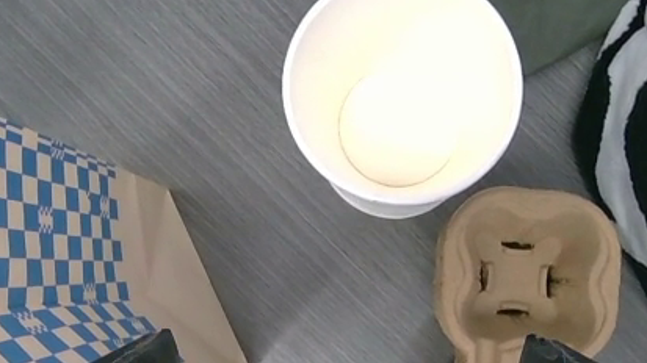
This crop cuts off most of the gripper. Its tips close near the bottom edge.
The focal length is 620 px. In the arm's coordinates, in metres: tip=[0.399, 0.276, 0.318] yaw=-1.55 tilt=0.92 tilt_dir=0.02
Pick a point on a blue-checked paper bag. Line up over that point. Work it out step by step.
Blue-checked paper bag: at (16, 255)
Spot straight below the gripper: (351, 316)
Error right in the picture: about -0.135 m
Error up in the picture: about 0.028 m
Picture right, in the arm's axes = (cos(yaw), sin(yaw)) = (cos(-1.55), sin(-1.55)) = (0.021, -1.000)
Picture up, in the arm's axes = (-sin(yaw), cos(yaw)) = (1.000, 0.021)
Move = error right * picture right + error up * picture up = -0.135 * (0.021, -1.000) + 0.028 * (1.000, 0.021) = (0.025, 0.136) m
New position = tip + move = (0.399, 0.276) + (0.025, 0.136) = (0.424, 0.412) m
Length of the move = sqrt(0.025^2 + 0.136^2) = 0.138 m
Lined up before the move (within 0.02 m)? 0.138 >= 0.02, so no
